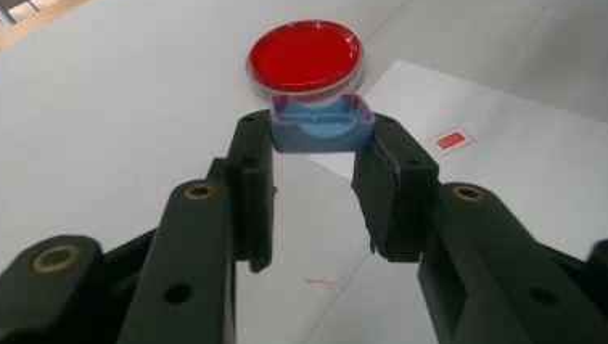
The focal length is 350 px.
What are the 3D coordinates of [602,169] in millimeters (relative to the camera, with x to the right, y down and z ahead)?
(145, -1, 175)

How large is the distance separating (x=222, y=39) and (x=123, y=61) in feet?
0.278

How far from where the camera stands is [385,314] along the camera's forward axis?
0.144 m

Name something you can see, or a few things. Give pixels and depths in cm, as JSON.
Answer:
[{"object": "little blue cap", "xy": [320, 124], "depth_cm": 8.0}]

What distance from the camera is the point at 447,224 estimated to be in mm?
70

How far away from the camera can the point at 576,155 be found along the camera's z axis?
181 millimetres

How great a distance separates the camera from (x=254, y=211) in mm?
81

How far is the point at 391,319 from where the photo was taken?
0.468 ft

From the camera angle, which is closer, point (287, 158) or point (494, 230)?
point (494, 230)

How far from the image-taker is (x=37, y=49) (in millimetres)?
313

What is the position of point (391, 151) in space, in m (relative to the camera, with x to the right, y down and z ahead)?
(0.021, -0.005, 0.086)

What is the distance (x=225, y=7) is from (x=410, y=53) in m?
0.177

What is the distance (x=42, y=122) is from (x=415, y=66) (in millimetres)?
267

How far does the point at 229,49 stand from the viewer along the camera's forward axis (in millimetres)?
276

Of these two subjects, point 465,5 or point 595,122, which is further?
point 465,5

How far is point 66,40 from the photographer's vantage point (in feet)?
1.032

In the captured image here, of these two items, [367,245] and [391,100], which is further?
[391,100]

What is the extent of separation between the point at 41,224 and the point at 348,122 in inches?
7.70
